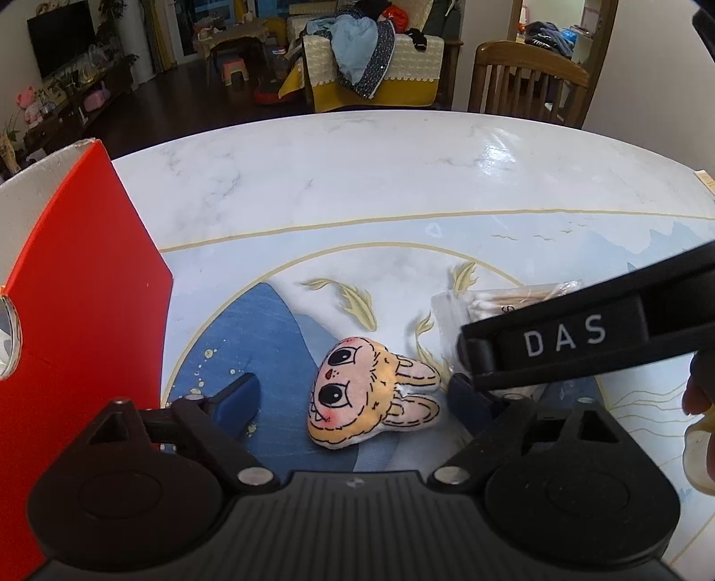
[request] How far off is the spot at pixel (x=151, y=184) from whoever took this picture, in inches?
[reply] Around 10.4 in.
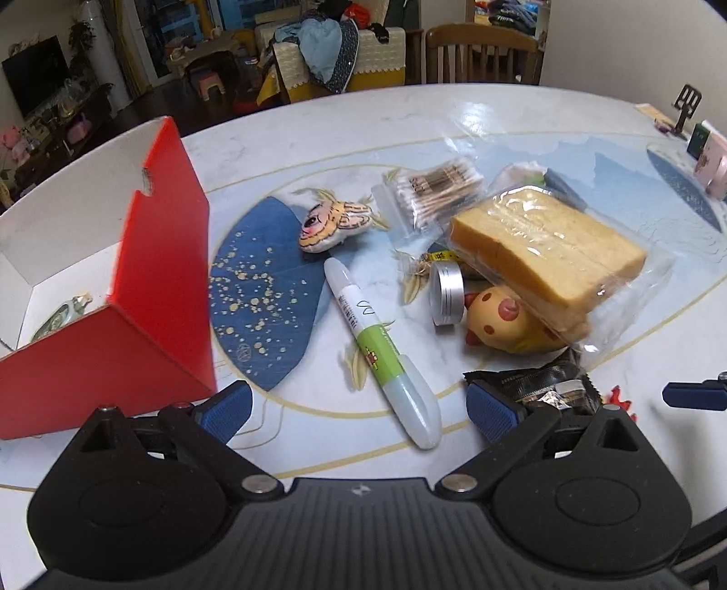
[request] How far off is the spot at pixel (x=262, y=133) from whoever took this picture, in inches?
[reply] Around 15.5 in.
